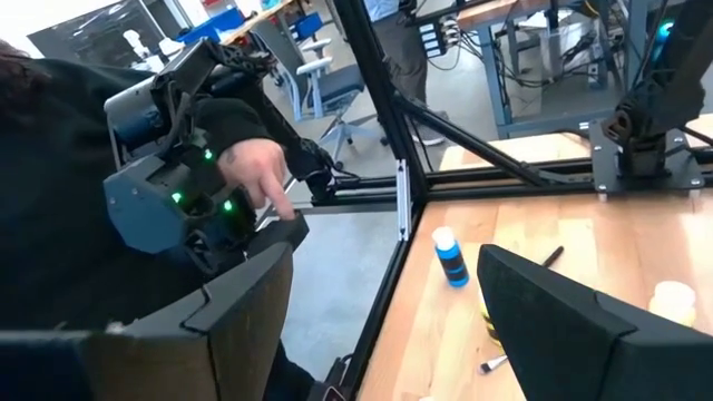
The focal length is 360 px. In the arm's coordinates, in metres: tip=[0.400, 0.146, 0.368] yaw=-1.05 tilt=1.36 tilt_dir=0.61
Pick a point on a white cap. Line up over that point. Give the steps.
White cap: pixel (443, 238)
Spot straight below the gripper: below the image
Error right in the image ≈ 0.005 m
Error up in the image ≈ 0.312 m
Image right, in the arm's axes = (cos(yaw), sin(yaw)) = (cos(-1.05), sin(-1.05)) = (0.498, -0.867)
Image up, in the arm's axes = (-sin(yaw), cos(yaw)) = (0.867, 0.498)
Move = error right × image right + error up × image up = 0.005 × (0.498, -0.867) + 0.312 × (0.867, 0.498) = (0.273, 0.151) m
Goal = tip + move = (0.400, 0.146) + (0.273, 0.151) = (0.673, 0.297) m
Distance to move = √(0.273² + 0.151²) = 0.312 m
Already lined up (within 0.02 m)? 0.312 ≥ 0.02, so no
